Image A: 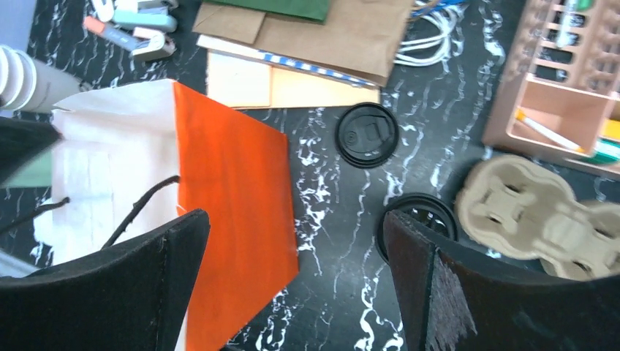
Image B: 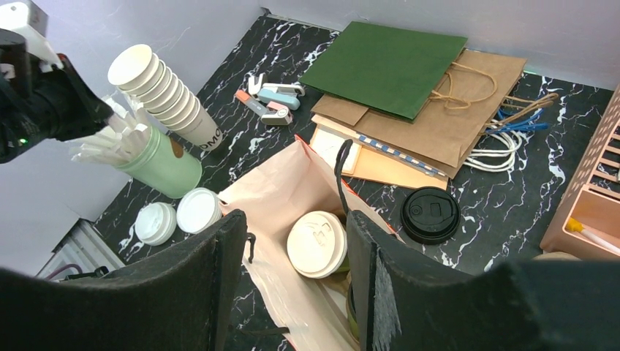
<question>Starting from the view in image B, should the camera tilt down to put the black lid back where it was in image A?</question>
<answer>yes</answer>
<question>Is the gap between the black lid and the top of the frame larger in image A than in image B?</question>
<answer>no</answer>
